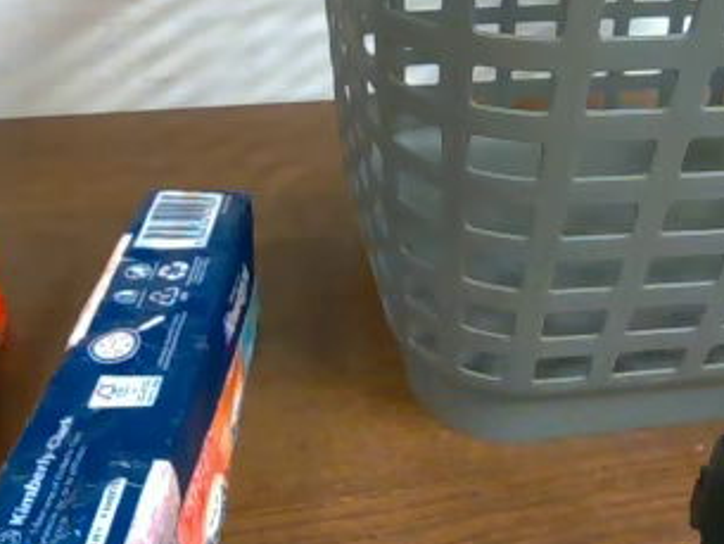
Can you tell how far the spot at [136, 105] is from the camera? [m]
About 0.597 metres
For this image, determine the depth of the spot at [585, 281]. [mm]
About 281 millimetres
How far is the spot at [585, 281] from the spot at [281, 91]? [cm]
About 38.7 centimetres
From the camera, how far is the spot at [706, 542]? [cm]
About 9.8 centimetres
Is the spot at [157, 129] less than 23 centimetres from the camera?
No
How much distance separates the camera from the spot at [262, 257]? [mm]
About 439 millimetres
